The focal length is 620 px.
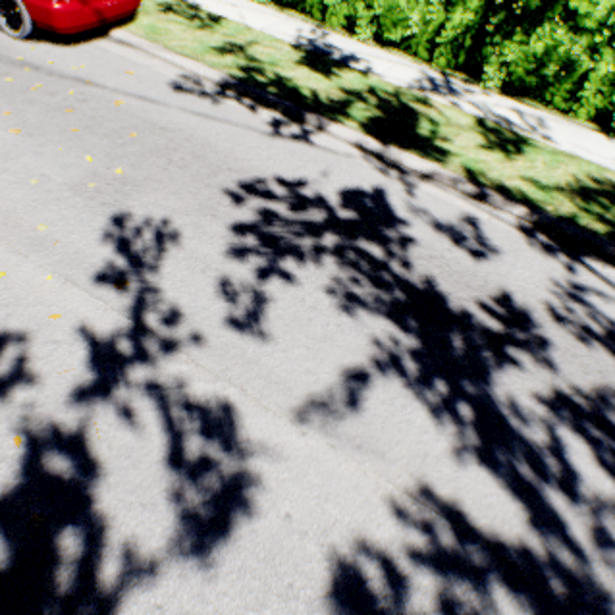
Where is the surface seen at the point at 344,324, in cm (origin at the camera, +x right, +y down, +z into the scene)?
(31, 15, 562)

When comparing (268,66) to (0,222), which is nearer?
(0,222)

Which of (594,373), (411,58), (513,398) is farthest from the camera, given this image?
(411,58)

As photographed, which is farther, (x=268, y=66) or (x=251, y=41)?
(x=251, y=41)

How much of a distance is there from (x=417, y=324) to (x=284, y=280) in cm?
130

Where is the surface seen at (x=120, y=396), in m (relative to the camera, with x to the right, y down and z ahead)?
(-1.41, 0.66, 4.53)

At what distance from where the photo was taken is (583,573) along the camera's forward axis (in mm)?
4368

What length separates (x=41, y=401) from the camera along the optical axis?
4.34 m

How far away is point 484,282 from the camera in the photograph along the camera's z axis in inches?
258

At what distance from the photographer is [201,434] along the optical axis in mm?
4451

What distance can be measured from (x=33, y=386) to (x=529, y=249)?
543 centimetres

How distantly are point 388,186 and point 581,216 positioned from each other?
7.69 feet

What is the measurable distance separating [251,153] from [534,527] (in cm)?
509

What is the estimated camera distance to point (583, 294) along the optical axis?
6.77m

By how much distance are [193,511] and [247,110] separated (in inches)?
232

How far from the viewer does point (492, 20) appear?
381 inches

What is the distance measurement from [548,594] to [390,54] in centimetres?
889

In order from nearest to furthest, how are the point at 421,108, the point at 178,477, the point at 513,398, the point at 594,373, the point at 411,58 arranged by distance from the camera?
the point at 178,477, the point at 513,398, the point at 594,373, the point at 421,108, the point at 411,58

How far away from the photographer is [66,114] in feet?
23.9

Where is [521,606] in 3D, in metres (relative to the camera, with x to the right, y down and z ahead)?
(1.33, 1.88, 4.10)

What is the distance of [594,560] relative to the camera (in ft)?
14.6

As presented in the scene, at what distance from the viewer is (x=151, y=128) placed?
747 cm

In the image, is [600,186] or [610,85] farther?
[610,85]
